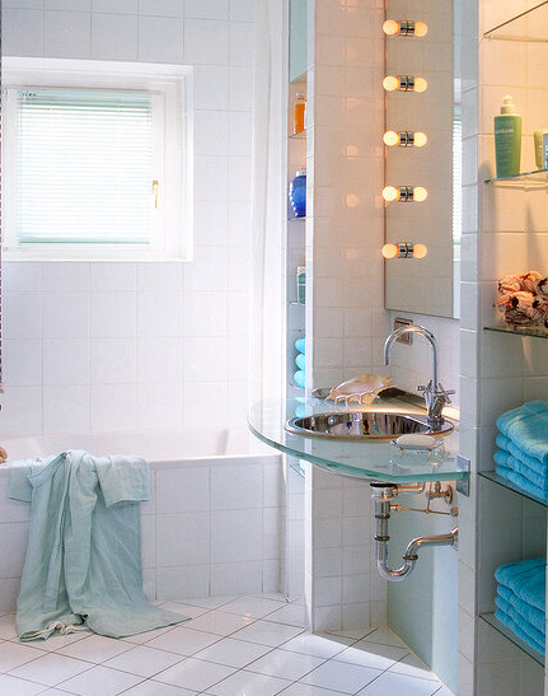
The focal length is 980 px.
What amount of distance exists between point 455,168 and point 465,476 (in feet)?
3.28

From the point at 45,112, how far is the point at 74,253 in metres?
0.65

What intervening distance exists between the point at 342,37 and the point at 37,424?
2.15 meters

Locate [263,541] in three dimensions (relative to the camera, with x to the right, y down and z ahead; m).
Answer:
(-0.03, 0.74, 3.83)

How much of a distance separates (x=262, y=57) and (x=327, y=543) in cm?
188

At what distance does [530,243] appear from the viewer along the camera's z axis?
2.07 m

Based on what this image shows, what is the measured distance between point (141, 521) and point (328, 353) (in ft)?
3.33

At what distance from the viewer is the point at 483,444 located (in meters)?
2.07

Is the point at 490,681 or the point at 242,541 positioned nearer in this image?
the point at 490,681

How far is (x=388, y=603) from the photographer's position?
11.3 feet

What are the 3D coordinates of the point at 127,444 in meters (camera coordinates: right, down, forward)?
(-0.63, 0.42, 4.33)

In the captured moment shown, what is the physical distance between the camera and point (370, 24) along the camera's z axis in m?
3.19

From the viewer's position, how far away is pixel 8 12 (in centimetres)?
413

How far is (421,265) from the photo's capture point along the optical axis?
2931mm

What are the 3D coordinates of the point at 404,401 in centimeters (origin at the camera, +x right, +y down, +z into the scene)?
(41, 16, 302)

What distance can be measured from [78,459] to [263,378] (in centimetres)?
79

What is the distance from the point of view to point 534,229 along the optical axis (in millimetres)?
2065

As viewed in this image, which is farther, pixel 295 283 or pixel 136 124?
pixel 136 124

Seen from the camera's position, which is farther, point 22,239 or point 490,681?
point 22,239

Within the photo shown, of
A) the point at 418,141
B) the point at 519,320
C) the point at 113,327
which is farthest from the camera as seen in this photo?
the point at 113,327

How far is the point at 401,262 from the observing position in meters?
3.10

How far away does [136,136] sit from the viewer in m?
4.46

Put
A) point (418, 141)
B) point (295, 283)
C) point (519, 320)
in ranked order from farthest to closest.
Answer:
1. point (295, 283)
2. point (418, 141)
3. point (519, 320)
